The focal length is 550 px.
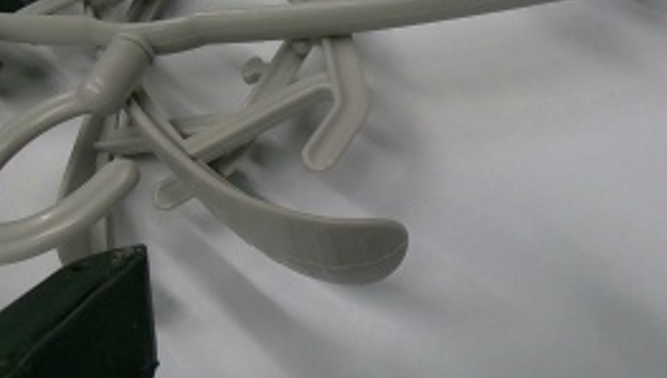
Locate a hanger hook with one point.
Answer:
(19, 237)

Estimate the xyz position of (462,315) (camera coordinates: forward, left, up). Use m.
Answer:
(0.152, -0.037, -0.036)

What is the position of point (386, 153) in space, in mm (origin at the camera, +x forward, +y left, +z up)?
(190, -19, 12)

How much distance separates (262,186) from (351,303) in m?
0.054

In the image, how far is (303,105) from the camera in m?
0.181

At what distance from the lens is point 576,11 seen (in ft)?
0.714

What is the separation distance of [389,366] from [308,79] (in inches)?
3.65

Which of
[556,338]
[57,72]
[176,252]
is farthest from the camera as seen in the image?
[57,72]

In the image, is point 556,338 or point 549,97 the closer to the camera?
point 556,338

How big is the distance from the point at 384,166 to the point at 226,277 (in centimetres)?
6.3

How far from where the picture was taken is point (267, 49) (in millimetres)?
230

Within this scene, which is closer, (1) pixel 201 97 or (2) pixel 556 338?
(2) pixel 556 338

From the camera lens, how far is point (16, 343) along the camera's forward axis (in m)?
0.061

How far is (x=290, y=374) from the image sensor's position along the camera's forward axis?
5.92 inches

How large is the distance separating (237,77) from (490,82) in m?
0.098

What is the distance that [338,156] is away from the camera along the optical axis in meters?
0.172

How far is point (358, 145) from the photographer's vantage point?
0.194 meters

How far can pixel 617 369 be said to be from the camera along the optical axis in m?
0.136
